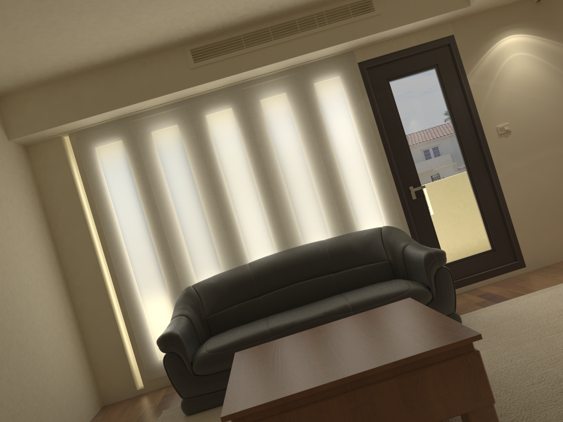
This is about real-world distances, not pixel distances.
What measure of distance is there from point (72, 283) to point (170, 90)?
2.06m

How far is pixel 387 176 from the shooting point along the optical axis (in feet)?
15.7

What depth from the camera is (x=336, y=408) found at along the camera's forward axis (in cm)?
212

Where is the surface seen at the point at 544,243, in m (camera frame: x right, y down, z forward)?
(2.61, 0.32, 4.83)

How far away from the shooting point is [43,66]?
13.2 feet

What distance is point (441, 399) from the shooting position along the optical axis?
2140 millimetres

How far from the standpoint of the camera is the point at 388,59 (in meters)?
4.82

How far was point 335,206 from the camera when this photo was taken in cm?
475

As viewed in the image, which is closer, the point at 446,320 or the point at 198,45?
the point at 446,320

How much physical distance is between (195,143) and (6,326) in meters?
2.23

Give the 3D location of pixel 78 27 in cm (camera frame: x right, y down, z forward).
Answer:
(-149, -135, 359)

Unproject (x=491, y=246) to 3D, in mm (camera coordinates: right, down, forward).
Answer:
(2093, 358, 4853)

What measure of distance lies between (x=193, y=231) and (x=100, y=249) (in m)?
0.98

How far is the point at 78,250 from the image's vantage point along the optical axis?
15.3 feet

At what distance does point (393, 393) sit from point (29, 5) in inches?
124

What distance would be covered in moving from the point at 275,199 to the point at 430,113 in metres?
1.78

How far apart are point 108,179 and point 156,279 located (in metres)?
1.07

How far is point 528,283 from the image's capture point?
4412mm

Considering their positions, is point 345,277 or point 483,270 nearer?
point 345,277

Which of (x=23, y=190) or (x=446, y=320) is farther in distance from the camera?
(x=23, y=190)

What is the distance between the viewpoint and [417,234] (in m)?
4.81

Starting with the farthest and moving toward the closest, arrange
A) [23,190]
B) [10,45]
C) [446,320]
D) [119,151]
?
[119,151]
[23,190]
[10,45]
[446,320]

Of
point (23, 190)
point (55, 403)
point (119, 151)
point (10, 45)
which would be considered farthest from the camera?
point (119, 151)
